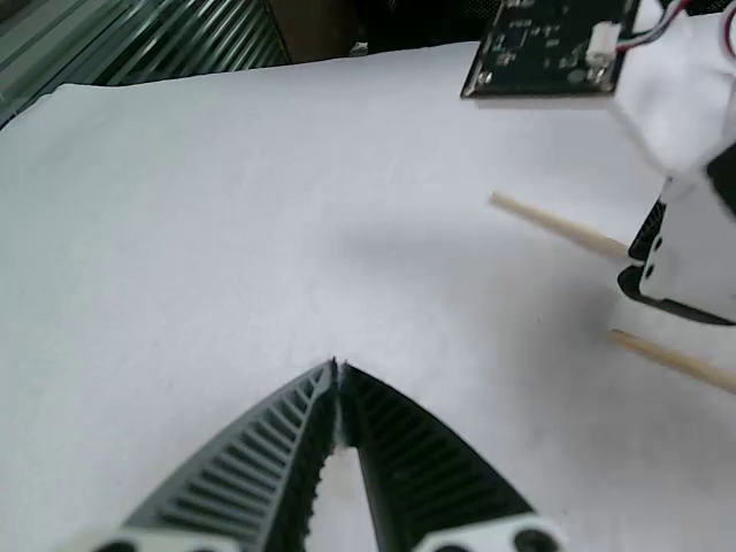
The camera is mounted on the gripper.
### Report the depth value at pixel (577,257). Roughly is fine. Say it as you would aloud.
Two hundred fifty-three millimetres.

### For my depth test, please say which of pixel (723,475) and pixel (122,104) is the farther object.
Pixel (122,104).

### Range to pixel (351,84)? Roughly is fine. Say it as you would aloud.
Four hundred fourteen millimetres.

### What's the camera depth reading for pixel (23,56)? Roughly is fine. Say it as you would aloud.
Five hundred ninety-three millimetres.

